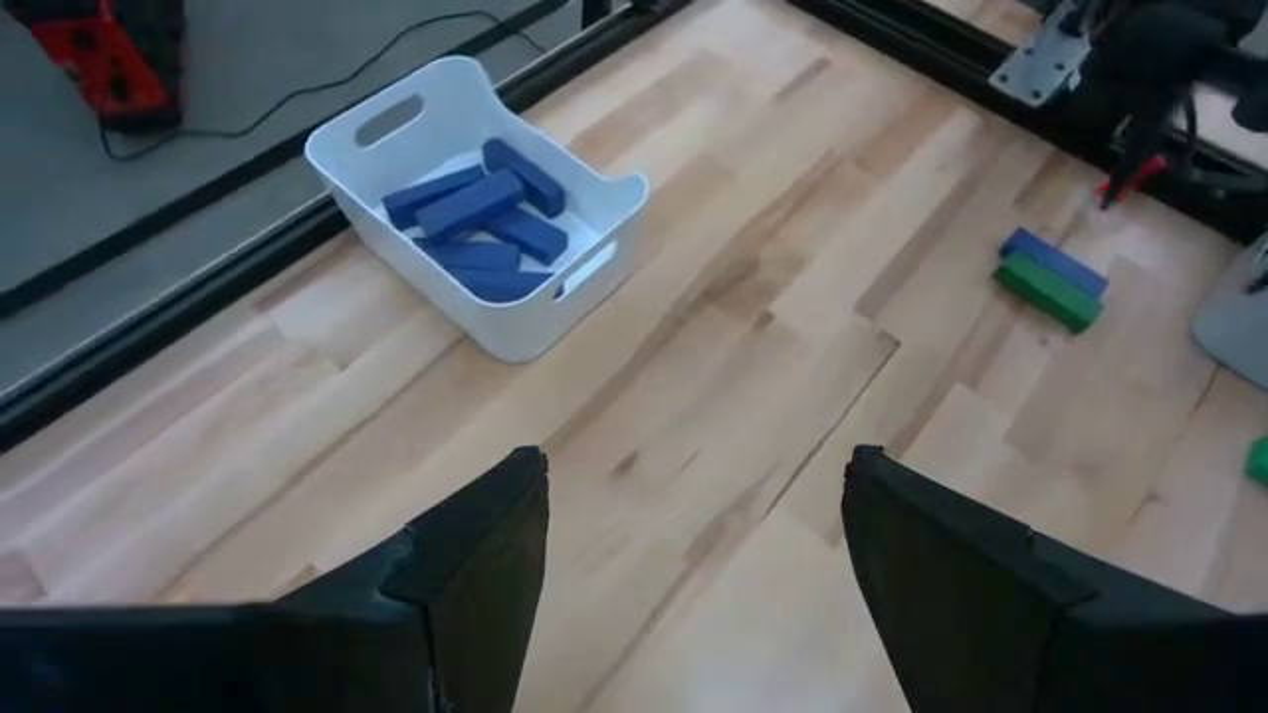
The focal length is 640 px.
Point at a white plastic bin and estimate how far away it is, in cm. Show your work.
Pixel: (407, 137)
Opposite edges: (374, 98), (603, 297)
Apparent span = √((603 − 374)² + (297 − 98)²) = 303 px
Physical span ≈ 20.6 cm
Depth = focal length × physical span / apparent span = 640 × 20.6 / 303 = 43.5 cm
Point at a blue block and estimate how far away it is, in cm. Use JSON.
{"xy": [543, 189], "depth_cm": 46.5}
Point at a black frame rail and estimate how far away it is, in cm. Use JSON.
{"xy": [918, 32], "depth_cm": 61.6}
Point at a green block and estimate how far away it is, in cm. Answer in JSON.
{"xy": [1023, 276], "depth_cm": 46.8}
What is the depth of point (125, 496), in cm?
36.9
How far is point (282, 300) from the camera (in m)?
0.440
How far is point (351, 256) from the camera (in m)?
0.461
